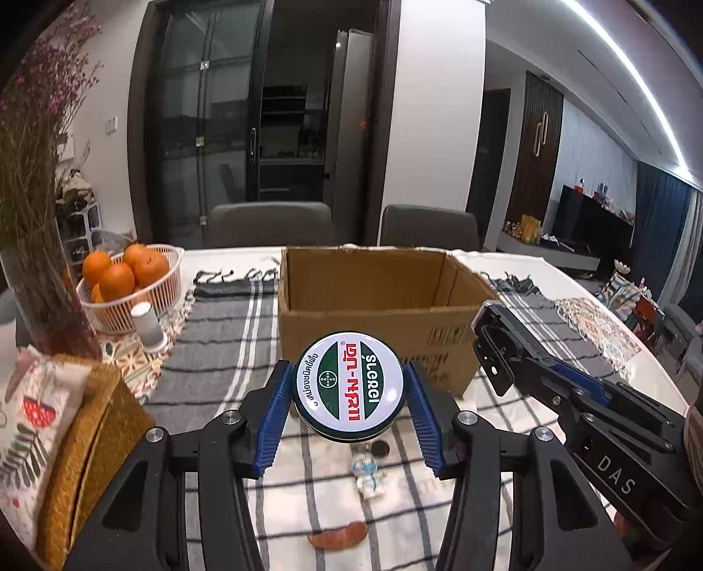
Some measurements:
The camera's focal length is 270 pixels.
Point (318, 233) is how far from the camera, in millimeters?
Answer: About 733 millimeters.
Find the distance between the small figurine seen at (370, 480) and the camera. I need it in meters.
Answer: About 0.215 meters.
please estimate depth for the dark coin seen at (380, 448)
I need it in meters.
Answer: About 0.260 meters.
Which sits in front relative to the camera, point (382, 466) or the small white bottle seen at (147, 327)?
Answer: Point (382, 466).
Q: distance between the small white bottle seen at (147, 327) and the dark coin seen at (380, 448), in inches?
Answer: About 14.3 inches.
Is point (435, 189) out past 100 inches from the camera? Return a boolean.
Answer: False
